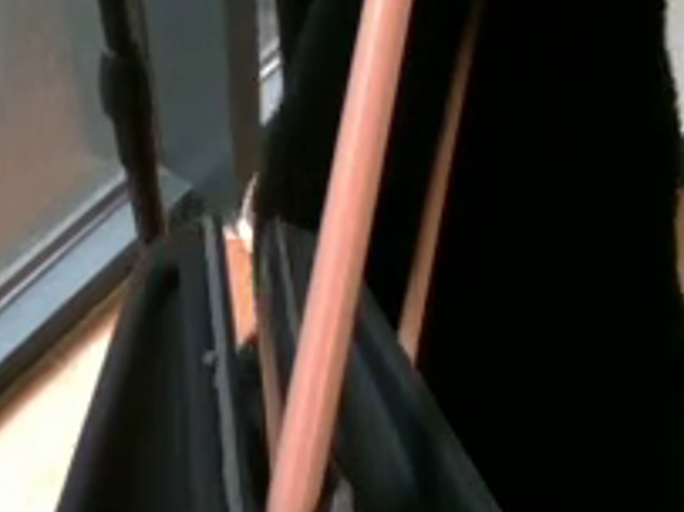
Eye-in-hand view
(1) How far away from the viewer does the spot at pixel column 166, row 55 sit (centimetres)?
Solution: Around 151.9 cm.
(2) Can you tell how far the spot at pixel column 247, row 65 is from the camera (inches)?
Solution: I'd say 59.6 in.
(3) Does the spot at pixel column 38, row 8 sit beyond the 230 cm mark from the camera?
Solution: No
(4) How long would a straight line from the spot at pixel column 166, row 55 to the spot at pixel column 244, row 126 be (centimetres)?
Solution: roughly 15.1 cm
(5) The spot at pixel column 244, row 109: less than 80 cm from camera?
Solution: No
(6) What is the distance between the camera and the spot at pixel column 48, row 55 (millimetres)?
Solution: The depth is 1404 mm.
